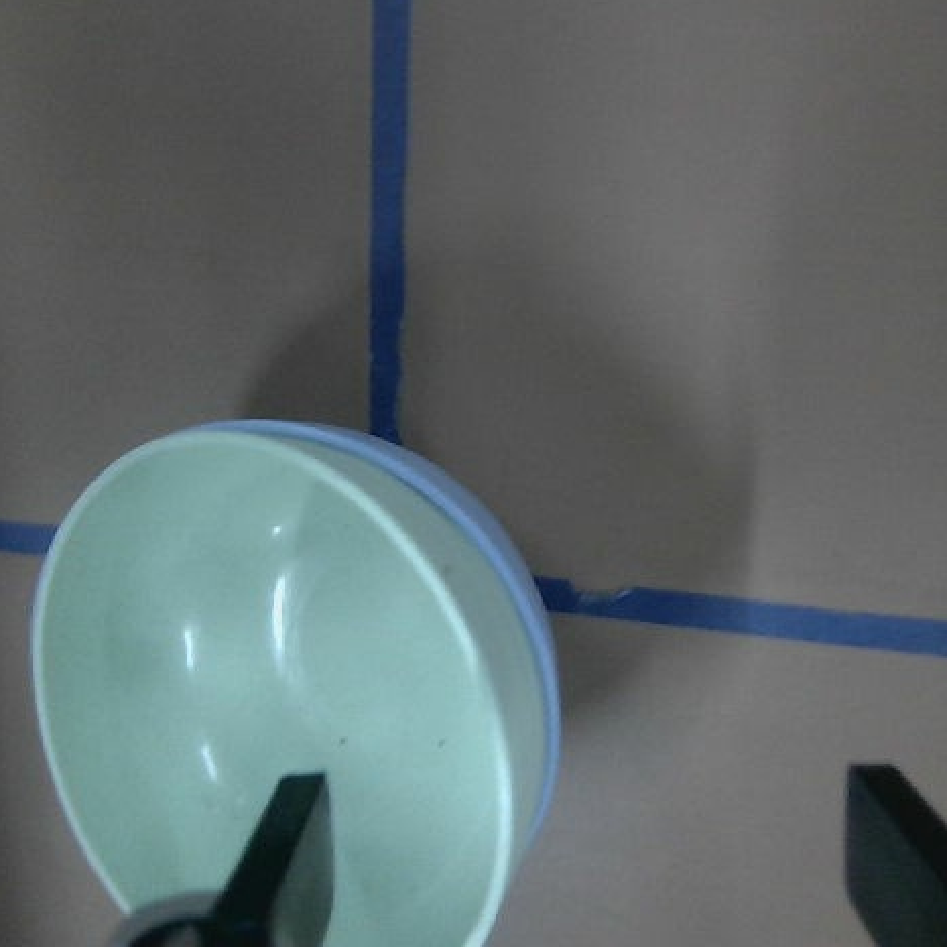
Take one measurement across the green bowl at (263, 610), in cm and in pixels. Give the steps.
Actual size ≈ 13.1 cm
Edge pixels: (33, 640), (555, 735)
Size in the image = √((555 - 33)² + (735 - 640)²) = 531 px
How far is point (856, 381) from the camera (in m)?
0.228
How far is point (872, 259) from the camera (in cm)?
22.1
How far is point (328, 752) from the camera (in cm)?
26.7
